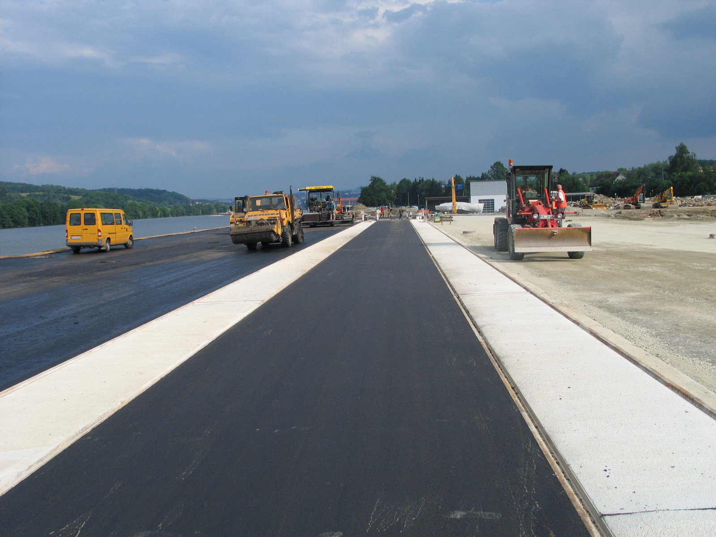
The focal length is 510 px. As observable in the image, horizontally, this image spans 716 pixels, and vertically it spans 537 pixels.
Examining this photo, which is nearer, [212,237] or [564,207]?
[564,207]

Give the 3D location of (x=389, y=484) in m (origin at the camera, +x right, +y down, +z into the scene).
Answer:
(0.20, 1.39, 3.25)

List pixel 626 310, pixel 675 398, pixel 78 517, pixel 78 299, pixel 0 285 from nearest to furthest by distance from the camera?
pixel 78 517 → pixel 675 398 → pixel 626 310 → pixel 78 299 → pixel 0 285

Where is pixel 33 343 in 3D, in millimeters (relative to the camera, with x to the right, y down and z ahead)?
(-4657, 1083, 7258)

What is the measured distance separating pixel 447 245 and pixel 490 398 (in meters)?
16.2

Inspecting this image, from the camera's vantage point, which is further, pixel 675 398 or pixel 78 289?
pixel 78 289

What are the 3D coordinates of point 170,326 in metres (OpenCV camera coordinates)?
(-2.86, 0.88, 7.72)

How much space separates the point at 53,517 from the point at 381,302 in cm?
635

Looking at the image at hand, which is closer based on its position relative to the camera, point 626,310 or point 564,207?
point 626,310

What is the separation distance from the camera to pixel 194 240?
30734 mm

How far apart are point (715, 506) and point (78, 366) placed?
6.16 m

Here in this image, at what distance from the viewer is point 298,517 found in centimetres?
296

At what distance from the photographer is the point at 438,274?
1216 cm

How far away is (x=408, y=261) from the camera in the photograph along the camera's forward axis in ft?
49.4

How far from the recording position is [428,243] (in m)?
21.6

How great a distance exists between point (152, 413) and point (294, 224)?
19.3 metres

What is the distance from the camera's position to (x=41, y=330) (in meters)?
8.06

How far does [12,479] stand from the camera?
353 centimetres

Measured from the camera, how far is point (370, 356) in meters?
5.86

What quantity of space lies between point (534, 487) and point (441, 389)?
1662mm

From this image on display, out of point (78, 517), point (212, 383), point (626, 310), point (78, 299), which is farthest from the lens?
point (78, 299)

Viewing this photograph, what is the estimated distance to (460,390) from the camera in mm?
4754

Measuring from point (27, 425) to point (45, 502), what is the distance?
143 centimetres
